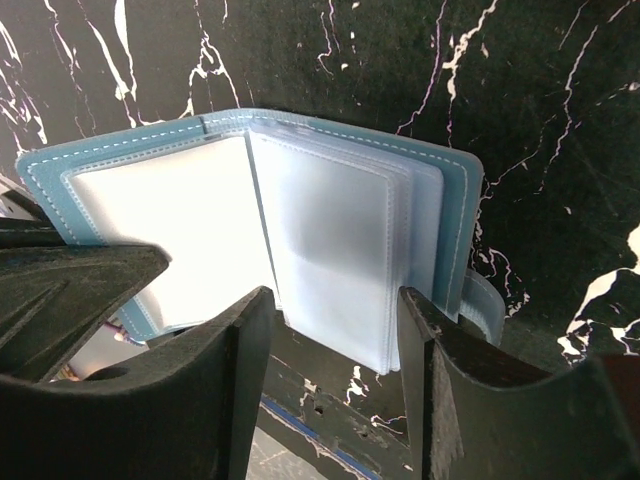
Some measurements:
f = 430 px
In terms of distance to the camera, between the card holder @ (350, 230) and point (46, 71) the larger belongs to point (46, 71).
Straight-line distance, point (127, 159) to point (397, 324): 0.107 m.
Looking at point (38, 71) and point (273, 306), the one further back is point (38, 71).
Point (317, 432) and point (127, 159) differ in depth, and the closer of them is point (127, 159).
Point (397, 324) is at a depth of 0.150 m.
